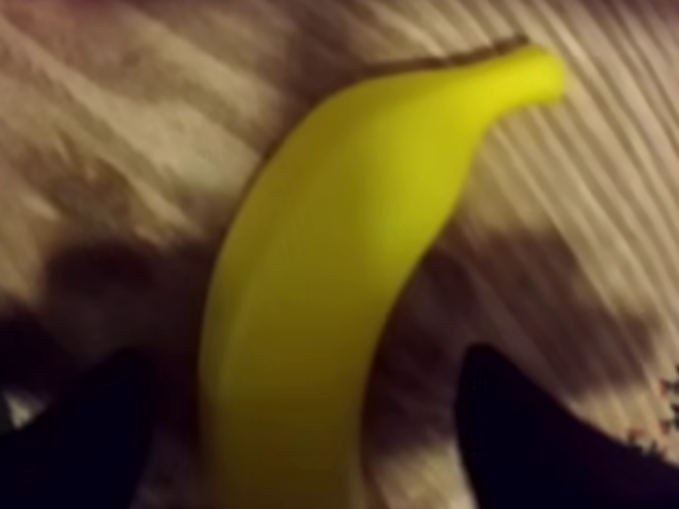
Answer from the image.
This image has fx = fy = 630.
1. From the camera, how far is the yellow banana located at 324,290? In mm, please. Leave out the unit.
101
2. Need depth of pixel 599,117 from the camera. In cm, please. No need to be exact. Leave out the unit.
12
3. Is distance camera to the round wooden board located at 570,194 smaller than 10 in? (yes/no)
yes
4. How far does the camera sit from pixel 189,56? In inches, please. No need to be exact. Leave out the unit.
5
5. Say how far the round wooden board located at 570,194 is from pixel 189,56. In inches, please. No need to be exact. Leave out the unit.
3
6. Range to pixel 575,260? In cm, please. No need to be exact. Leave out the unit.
13
